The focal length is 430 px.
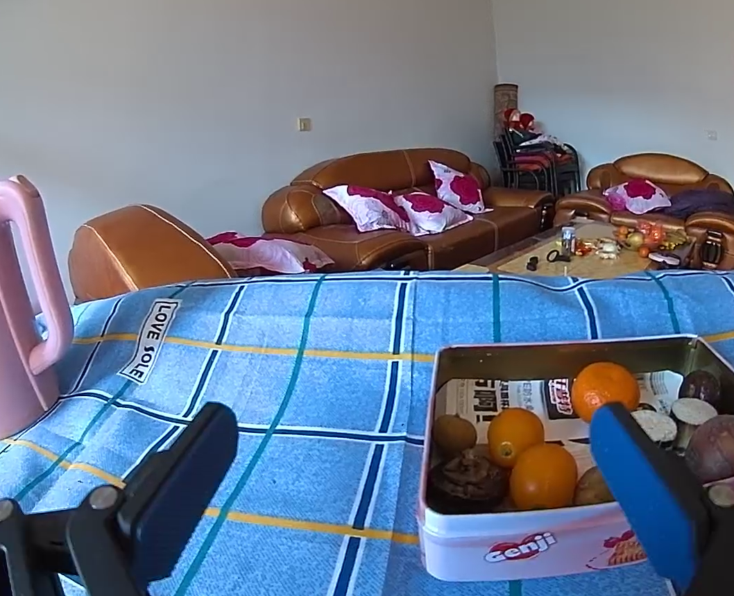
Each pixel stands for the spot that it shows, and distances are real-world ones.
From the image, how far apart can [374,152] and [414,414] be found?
2.81m

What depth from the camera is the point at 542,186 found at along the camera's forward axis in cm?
351.7

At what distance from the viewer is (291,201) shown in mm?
2423

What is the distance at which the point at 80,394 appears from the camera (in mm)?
321

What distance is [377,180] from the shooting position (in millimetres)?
2754

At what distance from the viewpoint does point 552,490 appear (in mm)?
174

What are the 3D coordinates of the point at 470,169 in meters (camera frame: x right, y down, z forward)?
(0.869, -1.093, 3.420)

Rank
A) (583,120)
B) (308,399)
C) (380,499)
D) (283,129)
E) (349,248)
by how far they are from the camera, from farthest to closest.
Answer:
(583,120) → (283,129) → (349,248) → (308,399) → (380,499)

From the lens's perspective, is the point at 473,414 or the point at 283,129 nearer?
the point at 473,414

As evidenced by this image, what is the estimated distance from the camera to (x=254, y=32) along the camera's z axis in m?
2.22

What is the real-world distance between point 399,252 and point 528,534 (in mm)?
1962

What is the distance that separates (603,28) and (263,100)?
10.973 ft

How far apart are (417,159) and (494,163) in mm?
1381

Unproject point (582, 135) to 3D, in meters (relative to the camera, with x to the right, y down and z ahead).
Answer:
(2.113, -1.619, 3.605)

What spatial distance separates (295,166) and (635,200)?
2.51 metres

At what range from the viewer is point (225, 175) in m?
2.35

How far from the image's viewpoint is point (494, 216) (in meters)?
2.85

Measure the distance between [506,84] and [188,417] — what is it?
468.4 cm

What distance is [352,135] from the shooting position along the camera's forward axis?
9.600 feet

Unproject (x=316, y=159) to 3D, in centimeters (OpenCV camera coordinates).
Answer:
(-35.3, -92.9, 276.2)

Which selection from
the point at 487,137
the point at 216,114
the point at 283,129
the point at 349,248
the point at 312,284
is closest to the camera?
the point at 312,284

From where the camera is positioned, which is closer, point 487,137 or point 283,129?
point 283,129

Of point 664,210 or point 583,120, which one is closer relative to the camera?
point 664,210
